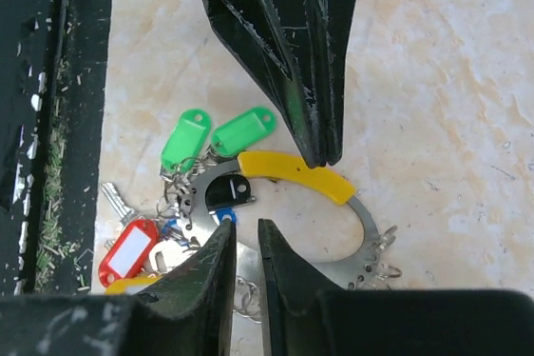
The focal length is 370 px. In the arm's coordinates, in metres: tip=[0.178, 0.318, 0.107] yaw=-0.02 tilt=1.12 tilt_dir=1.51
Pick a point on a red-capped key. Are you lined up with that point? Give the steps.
Red-capped key: pixel (123, 259)
Spot straight below the gripper: (237, 244)
Error right in the picture ~ -0.071 m
Error up in the picture ~ -0.010 m
Picture right, in the arm's axes = (cos(yaw), sin(yaw)) = (cos(-0.02), sin(-0.02)) = (1.000, -0.020)
Picture up, in the arm's axes = (-sin(yaw), cos(yaw)) = (0.020, 1.000)
Move = error right * picture right + error up * picture up = -0.071 * (1.000, -0.020) + (-0.010) * (0.020, 1.000) = (-0.071, -0.009) m
New position = tip + move = (0.178, 0.318) + (-0.071, -0.009) = (0.107, 0.309) m
Length of the move = sqrt((-0.071)**2 + (-0.009)**2) = 0.072 m
Lined up (within 0.02 m)? 0.072 >= 0.02, so no
